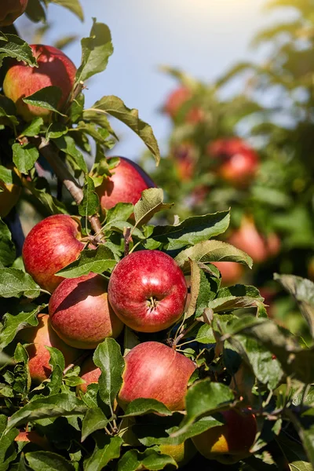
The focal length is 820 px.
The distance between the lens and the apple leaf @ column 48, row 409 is 70.5 cm.
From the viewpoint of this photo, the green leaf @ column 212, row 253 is 81.1 cm away.
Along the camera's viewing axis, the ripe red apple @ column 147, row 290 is 76.4 cm out.
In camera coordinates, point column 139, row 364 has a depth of 75.6 cm.
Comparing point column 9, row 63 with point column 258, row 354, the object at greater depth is point column 9, row 63.
